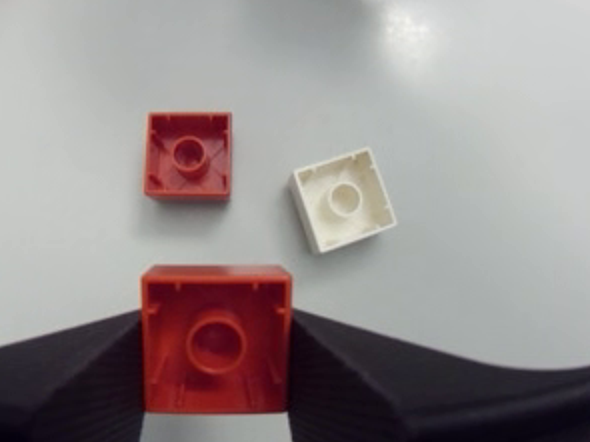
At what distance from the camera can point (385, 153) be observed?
0.193 m

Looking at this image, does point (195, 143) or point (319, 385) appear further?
point (195, 143)

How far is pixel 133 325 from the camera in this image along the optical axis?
0.287 feet

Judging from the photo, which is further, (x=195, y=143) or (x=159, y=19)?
(x=159, y=19)

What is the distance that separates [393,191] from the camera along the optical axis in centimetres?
19.2

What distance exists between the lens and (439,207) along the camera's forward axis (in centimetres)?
19.4

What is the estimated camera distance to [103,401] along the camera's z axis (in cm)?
6.5

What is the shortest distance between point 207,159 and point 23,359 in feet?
0.380

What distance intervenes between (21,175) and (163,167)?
0.069 metres

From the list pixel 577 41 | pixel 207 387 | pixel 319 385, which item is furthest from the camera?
pixel 577 41

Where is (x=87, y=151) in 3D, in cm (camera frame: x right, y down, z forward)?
(-8.9, -3.0, 17.9)

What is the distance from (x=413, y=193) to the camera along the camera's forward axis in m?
0.193

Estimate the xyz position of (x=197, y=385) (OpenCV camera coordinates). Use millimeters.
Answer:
(-22, 39, 101)

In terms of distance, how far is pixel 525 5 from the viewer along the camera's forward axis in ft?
0.700

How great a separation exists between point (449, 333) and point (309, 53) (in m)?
0.139

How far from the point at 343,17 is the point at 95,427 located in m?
0.196

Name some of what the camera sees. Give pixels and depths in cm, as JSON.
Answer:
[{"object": "white brick", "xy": [341, 201], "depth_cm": 17.2}, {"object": "red brick", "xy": [219, 323], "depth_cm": 10.1}]

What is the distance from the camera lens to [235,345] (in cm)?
10.2
